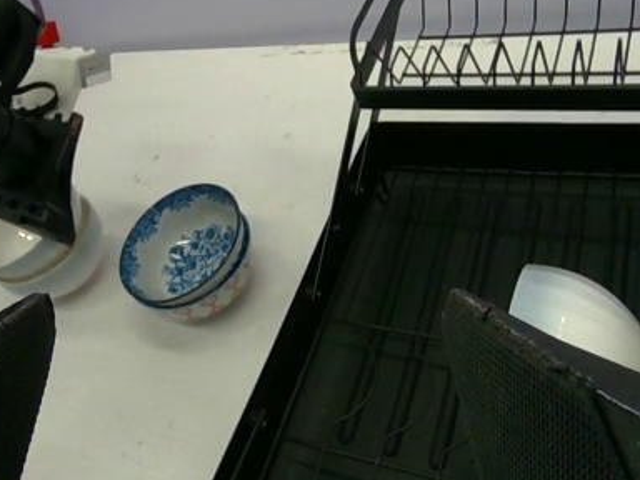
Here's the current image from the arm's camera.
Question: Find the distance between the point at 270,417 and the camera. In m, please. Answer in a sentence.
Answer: It's roughly 0.419 m from the lens.

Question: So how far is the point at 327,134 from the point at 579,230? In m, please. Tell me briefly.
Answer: Somewhere around 0.285 m.

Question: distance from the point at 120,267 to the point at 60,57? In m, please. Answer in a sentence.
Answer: I get 0.178 m.

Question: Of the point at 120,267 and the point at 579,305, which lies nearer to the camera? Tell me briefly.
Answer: The point at 579,305, it seems.

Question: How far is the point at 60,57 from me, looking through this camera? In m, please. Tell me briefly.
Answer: Depth: 0.490 m.

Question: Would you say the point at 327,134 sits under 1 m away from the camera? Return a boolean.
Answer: true

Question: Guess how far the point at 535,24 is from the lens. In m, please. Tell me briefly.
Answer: Estimated at 0.666 m.

